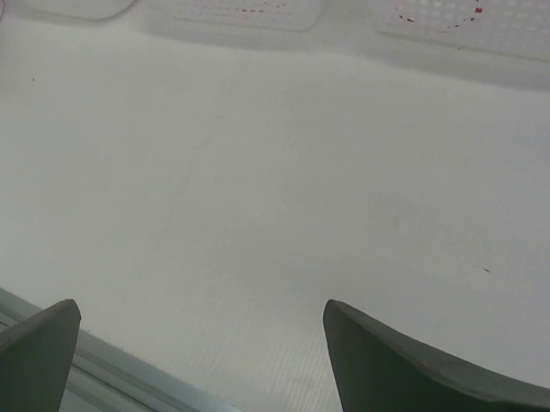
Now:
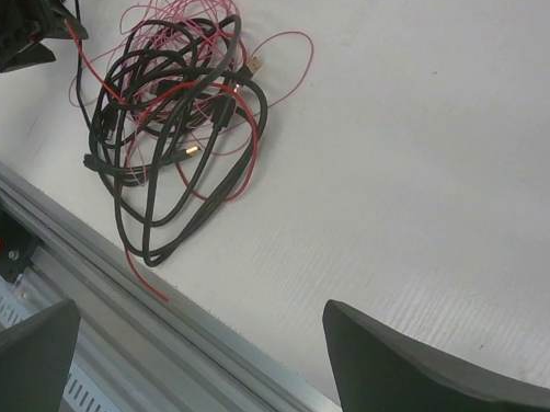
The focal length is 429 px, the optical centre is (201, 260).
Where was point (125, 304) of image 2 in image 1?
hidden
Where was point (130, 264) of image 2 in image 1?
hidden
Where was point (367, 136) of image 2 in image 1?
[244, 187]
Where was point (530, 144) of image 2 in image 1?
[359, 188]
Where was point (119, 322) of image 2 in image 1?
hidden
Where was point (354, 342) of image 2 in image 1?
on the gripper
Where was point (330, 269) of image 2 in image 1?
[226, 297]
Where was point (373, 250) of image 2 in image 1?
[259, 278]
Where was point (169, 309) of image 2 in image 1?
[82, 354]
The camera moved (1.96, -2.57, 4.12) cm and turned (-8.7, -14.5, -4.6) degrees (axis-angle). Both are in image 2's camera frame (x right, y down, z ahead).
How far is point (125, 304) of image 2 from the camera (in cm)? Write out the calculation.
Match in image 1: hidden, so can't triangulate
Depth ≈ 44.1 cm
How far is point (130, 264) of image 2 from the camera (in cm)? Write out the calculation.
Match in image 1: hidden, so can't triangulate
Depth ≈ 44.8 cm
